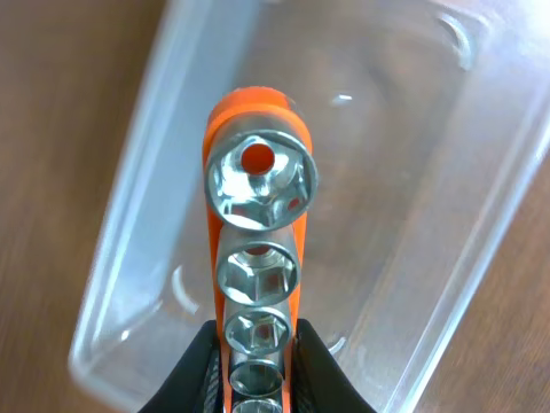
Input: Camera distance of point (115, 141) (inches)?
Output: 11.6 inches
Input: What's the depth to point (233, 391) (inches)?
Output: 3.2 inches
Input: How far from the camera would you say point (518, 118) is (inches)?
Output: 10.2 inches
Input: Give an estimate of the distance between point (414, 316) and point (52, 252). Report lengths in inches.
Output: 11.9 inches
